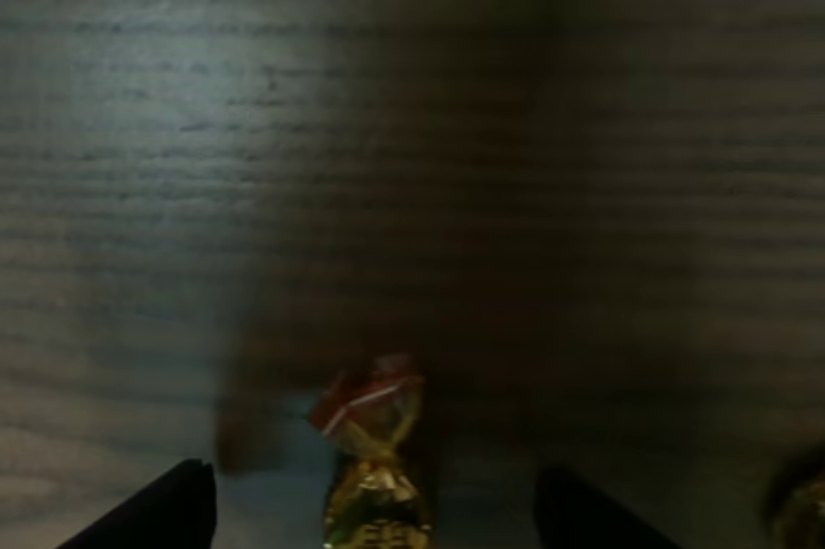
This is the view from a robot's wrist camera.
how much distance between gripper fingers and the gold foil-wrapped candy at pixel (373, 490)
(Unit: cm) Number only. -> 0.8
